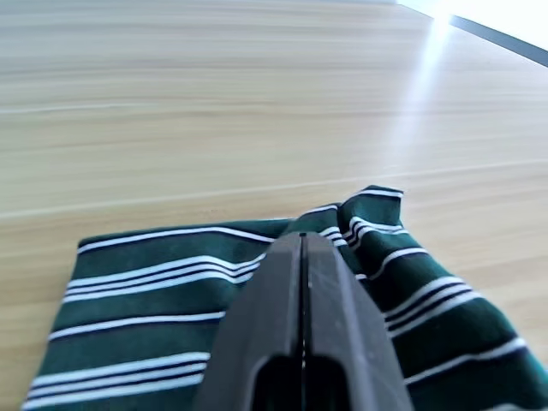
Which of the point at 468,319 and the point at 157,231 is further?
the point at 157,231

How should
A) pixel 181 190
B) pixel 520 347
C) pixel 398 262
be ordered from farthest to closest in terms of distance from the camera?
1. pixel 181 190
2. pixel 398 262
3. pixel 520 347

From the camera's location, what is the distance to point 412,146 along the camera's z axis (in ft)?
0.703

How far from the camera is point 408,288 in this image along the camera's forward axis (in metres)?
0.083

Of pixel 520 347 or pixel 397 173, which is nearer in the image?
pixel 520 347

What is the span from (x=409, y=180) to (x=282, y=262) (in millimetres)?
157

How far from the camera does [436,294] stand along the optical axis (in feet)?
0.251

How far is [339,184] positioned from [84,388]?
159mm

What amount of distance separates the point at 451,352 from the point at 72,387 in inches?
3.96

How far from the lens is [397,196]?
0.122m

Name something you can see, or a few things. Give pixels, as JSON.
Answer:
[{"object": "striped cloth", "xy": [145, 300]}]

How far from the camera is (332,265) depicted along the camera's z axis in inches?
2.47

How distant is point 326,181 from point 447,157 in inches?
4.23

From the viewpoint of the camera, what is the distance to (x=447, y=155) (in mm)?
210

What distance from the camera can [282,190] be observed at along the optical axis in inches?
6.66

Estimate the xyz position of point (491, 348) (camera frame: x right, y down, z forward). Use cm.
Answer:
(5.3, 3.3, 6.5)

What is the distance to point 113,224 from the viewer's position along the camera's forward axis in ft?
0.471

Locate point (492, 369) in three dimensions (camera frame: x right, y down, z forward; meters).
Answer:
(0.054, 0.038, 0.066)
